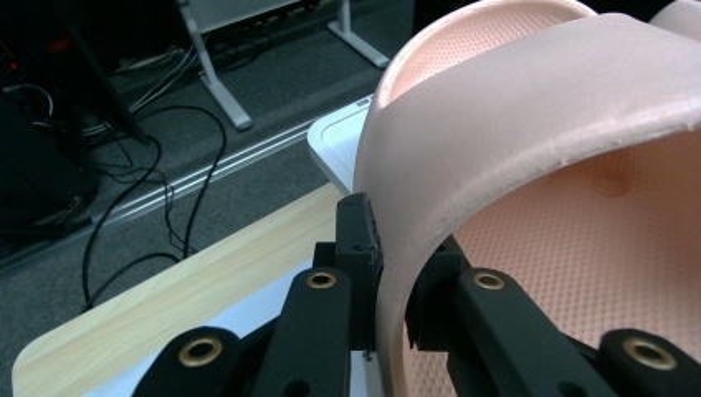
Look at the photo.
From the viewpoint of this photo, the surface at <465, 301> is 0.07 m away.
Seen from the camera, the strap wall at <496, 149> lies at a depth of 0.07 m.
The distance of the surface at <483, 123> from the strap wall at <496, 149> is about 0.01 m.
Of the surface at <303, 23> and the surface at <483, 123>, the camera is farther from the surface at <303, 23>.
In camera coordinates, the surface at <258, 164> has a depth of 1.40 m.
